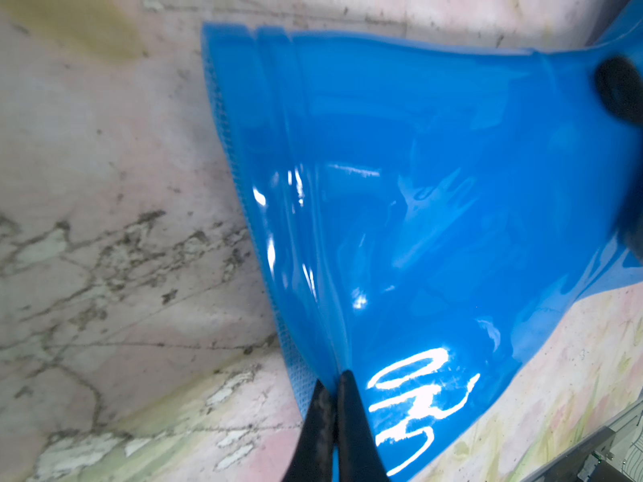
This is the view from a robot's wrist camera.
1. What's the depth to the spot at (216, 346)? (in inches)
Looks like 3.8 in.
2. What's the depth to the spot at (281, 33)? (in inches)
Looks like 3.0 in.
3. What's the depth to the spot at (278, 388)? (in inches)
Looks like 4.5 in.
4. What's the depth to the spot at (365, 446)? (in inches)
Looks like 2.6 in.
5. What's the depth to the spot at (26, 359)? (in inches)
Looks like 3.0 in.
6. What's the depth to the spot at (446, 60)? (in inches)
Looks like 3.7 in.
